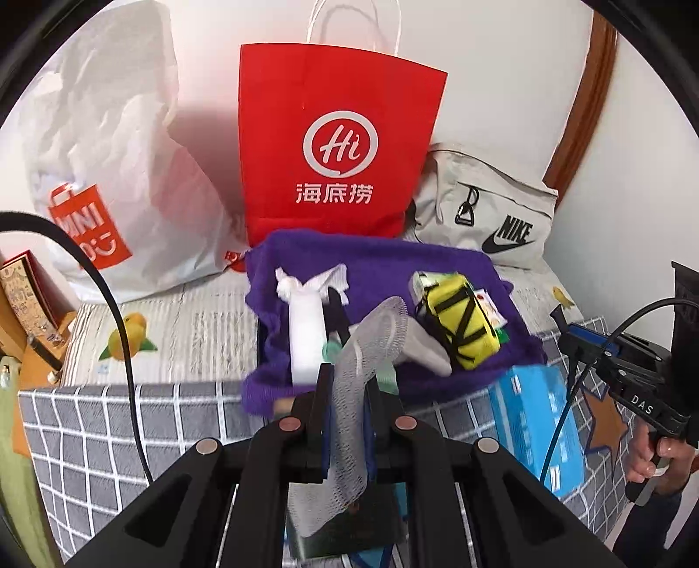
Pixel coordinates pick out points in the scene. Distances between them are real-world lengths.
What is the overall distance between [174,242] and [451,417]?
340mm

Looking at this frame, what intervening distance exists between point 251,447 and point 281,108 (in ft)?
0.94

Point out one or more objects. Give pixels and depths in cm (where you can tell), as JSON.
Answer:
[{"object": "checked bedspread", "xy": [109, 437]}, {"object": "purple cloth", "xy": [393, 267], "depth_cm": 37.1}]

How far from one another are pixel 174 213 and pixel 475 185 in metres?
0.40

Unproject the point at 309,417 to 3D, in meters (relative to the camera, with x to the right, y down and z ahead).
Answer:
(-0.012, 0.038, 0.082)

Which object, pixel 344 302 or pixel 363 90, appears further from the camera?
pixel 344 302

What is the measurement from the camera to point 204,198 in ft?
0.84

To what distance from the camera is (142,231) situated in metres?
0.19

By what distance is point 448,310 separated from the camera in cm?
29.2

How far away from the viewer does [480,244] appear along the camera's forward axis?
1.272 feet

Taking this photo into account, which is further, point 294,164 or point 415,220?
point 415,220

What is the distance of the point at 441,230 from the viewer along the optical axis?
1.268ft

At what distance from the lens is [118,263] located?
0.645ft

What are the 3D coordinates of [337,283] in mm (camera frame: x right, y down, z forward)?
(-9, -24, 324)

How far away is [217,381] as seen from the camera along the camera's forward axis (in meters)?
0.22

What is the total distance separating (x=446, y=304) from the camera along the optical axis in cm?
29.1

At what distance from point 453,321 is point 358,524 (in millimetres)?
230

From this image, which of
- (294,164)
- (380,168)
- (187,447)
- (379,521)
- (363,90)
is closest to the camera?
(379,521)
